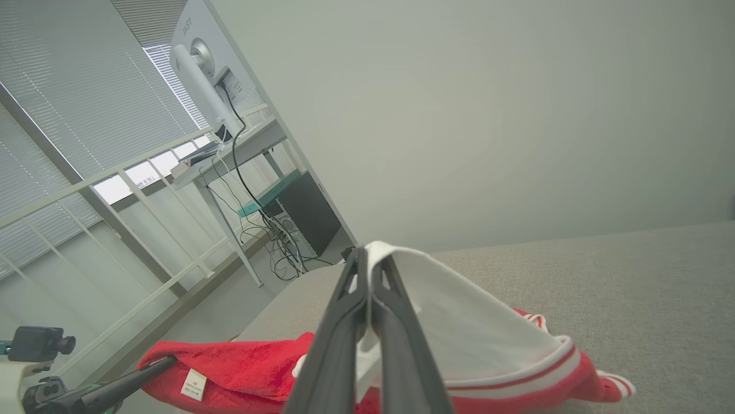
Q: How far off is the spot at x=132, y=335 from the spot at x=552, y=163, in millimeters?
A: 1941
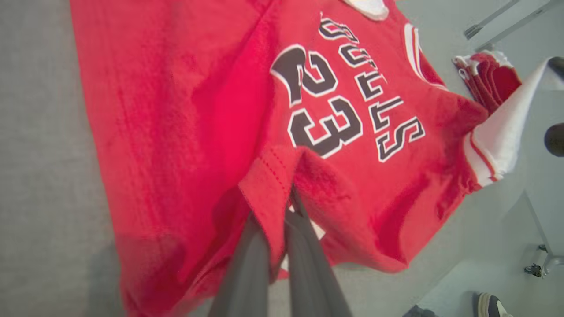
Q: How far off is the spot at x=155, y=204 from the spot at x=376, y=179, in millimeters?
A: 171
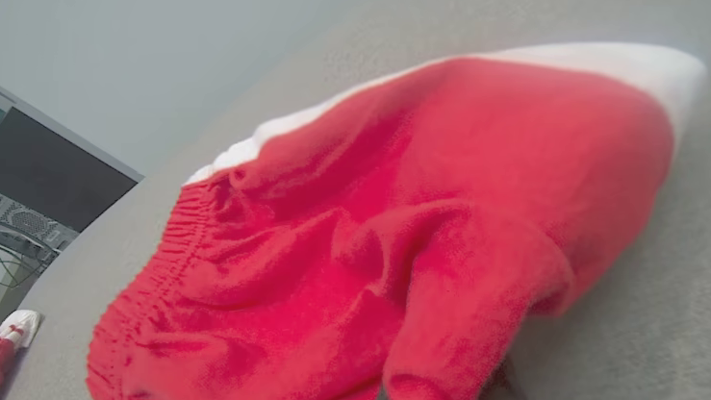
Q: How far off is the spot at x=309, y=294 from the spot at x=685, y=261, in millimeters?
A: 86
